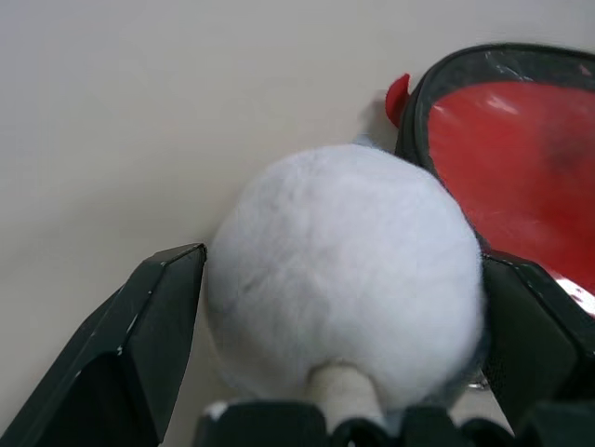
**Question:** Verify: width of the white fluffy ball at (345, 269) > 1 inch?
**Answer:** yes

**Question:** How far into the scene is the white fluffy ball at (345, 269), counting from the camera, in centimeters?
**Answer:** 7.1 centimeters

